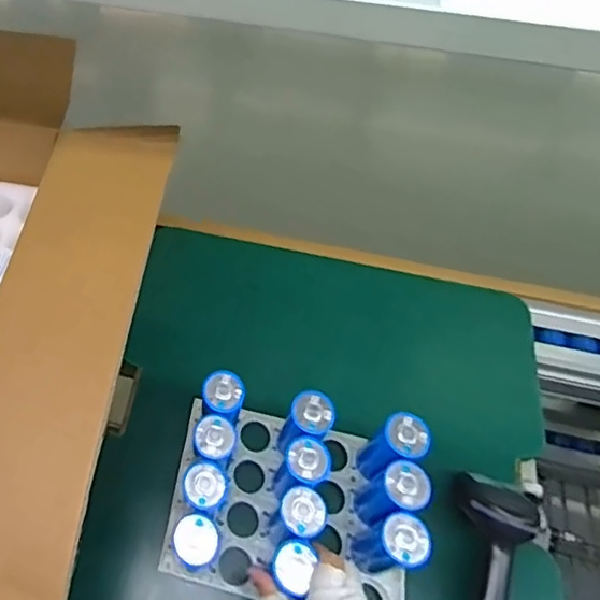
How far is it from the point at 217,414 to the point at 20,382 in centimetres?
19.1

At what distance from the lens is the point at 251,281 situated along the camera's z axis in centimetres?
86.3

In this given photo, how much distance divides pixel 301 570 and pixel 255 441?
19.2 cm

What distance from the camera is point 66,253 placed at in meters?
0.531

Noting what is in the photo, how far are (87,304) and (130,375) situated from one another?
0.857ft

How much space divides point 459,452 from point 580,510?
635 millimetres

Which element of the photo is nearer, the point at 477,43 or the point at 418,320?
the point at 477,43

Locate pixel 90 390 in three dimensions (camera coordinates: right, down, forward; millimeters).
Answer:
(-165, 69, 471)

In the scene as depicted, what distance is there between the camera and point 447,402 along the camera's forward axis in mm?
841

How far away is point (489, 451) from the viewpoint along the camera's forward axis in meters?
0.814

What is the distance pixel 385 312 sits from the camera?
34.92 inches

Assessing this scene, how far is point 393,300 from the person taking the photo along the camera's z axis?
89.3 centimetres

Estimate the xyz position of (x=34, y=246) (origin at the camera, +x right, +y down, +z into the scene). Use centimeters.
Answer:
(-24.9, -4.9, 53.7)

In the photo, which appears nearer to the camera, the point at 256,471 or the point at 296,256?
the point at 256,471

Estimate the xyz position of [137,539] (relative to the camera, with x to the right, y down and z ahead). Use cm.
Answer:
(-19.9, 27.4, 75.3)

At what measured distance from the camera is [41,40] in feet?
2.226

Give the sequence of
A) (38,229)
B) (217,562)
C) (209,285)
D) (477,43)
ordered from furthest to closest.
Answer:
(209,285)
(217,562)
(38,229)
(477,43)

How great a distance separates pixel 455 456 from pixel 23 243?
55.3cm

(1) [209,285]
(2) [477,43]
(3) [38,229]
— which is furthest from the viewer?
(1) [209,285]

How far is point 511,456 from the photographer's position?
80.6cm

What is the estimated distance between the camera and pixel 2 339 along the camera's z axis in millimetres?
503

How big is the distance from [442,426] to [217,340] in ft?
0.949
